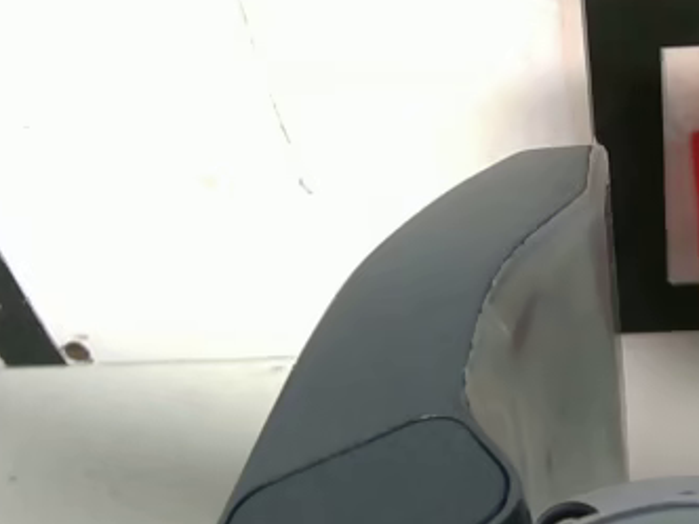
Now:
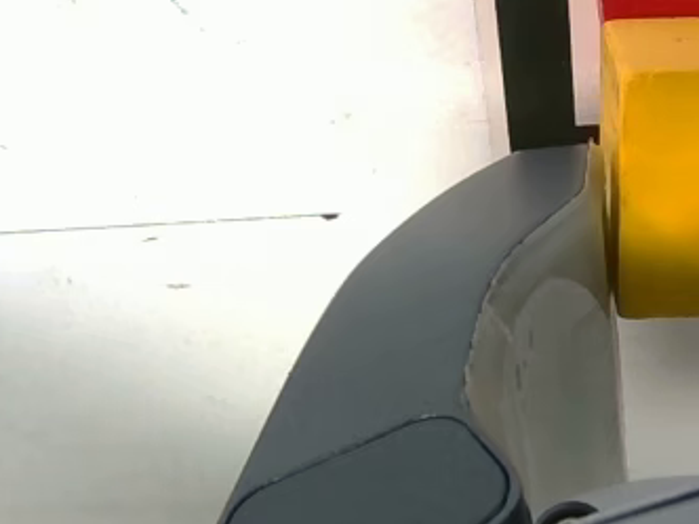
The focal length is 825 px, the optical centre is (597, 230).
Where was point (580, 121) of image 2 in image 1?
[673, 278]
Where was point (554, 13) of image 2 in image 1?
[652, 190]
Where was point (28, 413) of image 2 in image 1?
[168, 499]
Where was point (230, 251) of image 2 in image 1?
hidden
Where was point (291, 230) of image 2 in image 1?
hidden
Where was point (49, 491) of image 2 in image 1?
out of view
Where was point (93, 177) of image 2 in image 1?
[229, 319]
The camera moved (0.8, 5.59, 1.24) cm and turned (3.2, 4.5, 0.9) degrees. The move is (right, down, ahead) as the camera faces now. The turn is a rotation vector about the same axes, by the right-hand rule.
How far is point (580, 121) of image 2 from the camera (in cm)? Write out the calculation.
In image 1: (673, 278)
Lens distortion: small
Without the rotation = (673, 278) rotated by (-3.2, -4.5, -0.9) degrees = (609, 323)
Parallax in y = 323 - 121 = 202 px
Pixels from centre = 323 - 230 = 93 px
Depth = (focal length × move down - pixels from centre × move ahead) / parallax = (825 × 5.59 - 93 × 1.24) / 202 = (4611.75 - 115.32) / 202 = 4496.43 / 202 = 22.3 cm
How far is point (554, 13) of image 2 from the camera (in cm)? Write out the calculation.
In image 1: (652, 190)
Lens distortion: small
Without the rotation = (652, 190) rotated by (-3.2, -4.5, -0.9) degrees = (587, 236)
Parallax in y = 236 - 13 = 223 px
Pixels from centre = 236 - 230 = 6 px
Depth = (focal length × move down - pixels from centre × move ahead) / parallax = (825 × 5.59 - 6 × 1.24) / 223 = (4611.75 - 7.44) / 223 = 4604.31 / 223 = 20.6 cm
